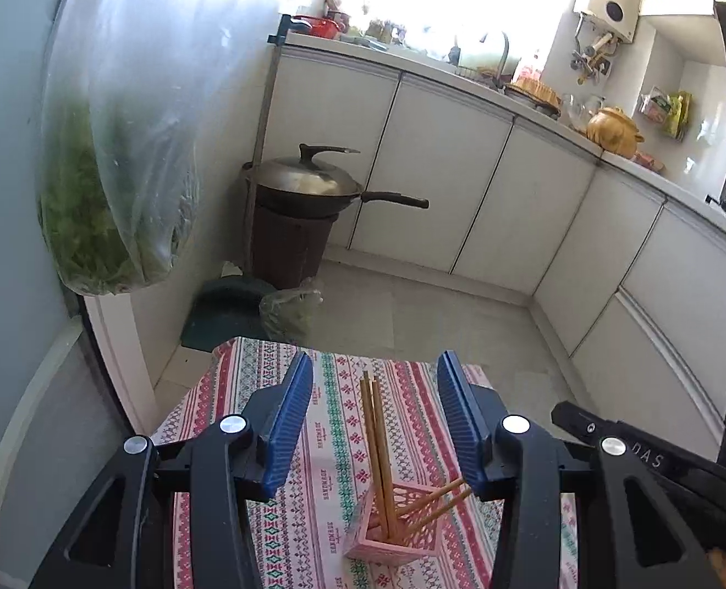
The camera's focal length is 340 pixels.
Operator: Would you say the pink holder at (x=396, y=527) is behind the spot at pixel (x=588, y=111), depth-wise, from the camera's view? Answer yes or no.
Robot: no
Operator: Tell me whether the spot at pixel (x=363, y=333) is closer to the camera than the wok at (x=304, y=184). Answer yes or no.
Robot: no
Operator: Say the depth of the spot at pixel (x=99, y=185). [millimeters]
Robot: about 101mm
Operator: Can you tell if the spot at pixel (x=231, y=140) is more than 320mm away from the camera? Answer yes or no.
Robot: yes
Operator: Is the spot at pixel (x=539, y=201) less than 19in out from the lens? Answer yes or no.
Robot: no
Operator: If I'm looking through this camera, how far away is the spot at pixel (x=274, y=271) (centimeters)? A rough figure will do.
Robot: about 98cm
